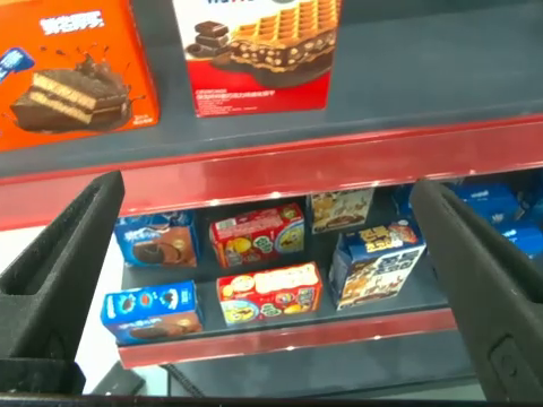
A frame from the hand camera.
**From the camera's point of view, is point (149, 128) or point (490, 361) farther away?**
Point (149, 128).

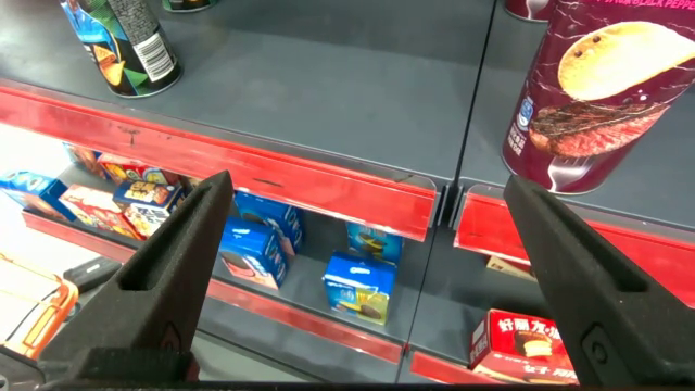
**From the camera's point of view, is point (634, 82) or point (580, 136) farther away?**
Point (580, 136).

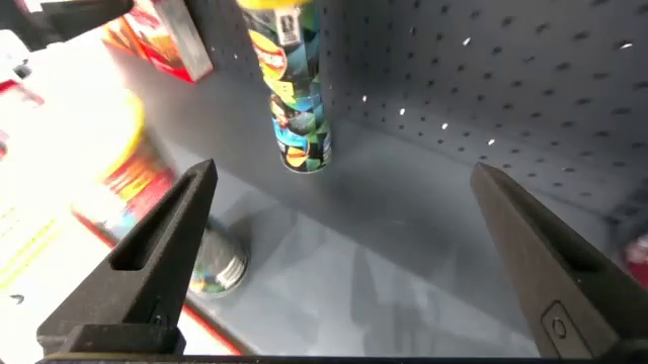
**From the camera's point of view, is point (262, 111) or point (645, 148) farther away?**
Point (262, 111).

